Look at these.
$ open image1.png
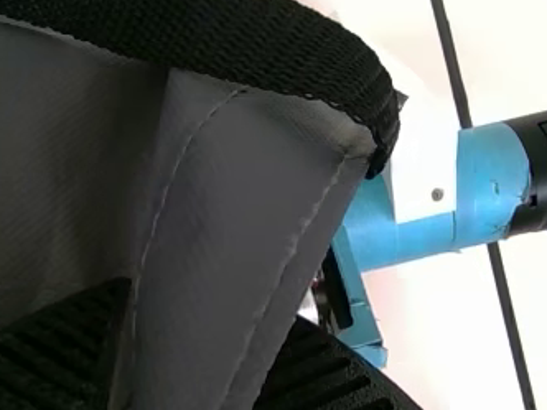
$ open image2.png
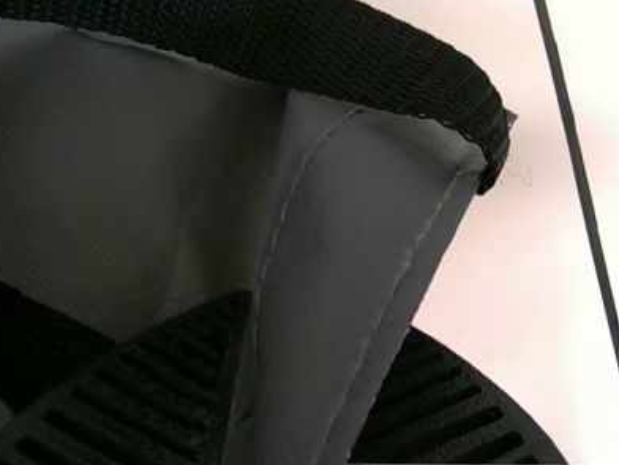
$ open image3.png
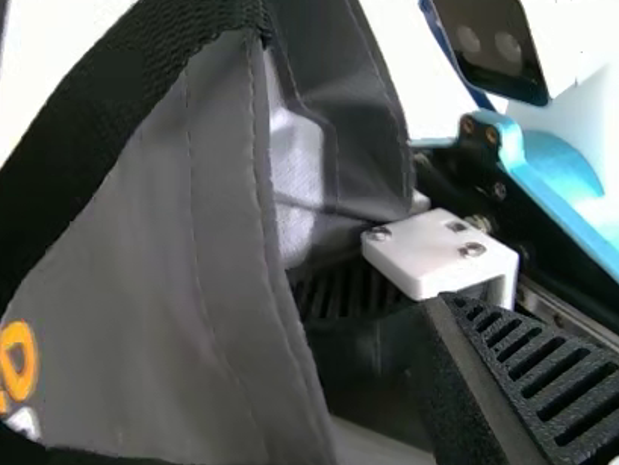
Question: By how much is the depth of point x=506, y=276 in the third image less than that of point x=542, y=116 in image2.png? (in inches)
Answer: 14.2 in

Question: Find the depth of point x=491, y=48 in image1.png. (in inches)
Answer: 25.1 in

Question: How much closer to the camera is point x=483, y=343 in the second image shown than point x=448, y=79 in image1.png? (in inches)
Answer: 5.0 in

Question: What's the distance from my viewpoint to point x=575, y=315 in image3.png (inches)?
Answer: 7.1 in

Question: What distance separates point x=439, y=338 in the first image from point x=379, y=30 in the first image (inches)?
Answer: 9.9 in

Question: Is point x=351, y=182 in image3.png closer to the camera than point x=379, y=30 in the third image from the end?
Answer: Yes

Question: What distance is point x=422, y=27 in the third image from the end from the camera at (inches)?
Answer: 22.7 in

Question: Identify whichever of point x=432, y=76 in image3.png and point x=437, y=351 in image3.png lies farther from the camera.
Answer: Point x=432, y=76 in image3.png

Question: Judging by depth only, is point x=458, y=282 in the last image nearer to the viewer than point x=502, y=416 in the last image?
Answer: No

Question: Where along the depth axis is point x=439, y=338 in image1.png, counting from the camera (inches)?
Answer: 20.2 in

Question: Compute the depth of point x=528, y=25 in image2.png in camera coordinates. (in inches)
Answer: 21.9 in

